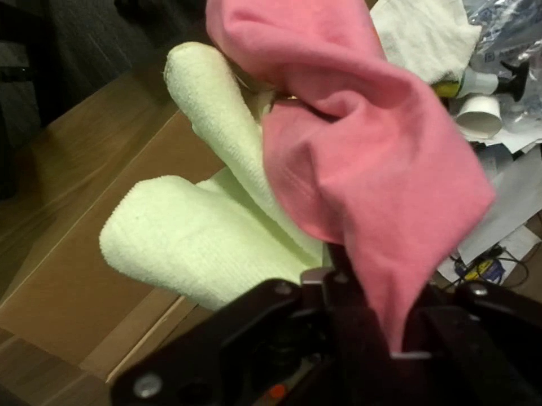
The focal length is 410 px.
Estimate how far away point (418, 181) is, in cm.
13.7
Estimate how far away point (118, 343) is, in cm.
60.1
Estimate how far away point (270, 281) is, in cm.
12.5
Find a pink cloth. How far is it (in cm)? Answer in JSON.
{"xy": [381, 188], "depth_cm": 13.6}
